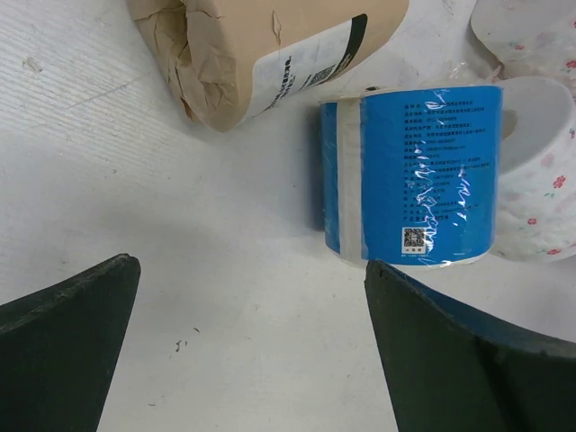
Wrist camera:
To bring the brown roll near [270, 45] horizontally closer to the blue roll near [414, 175], is moving it rightward in the image the wrong way?
no
Turn the picture a quarter turn counterclockwise: would the pink-dotted roll near [555, 179] be above or below the blue roll near [414, 175]?
above
If you cut the photo vertically between the brown roll near [270, 45] and the pink-dotted roll near [555, 179], would the pink-dotted roll near [555, 179] be on the left-hand piece?
no
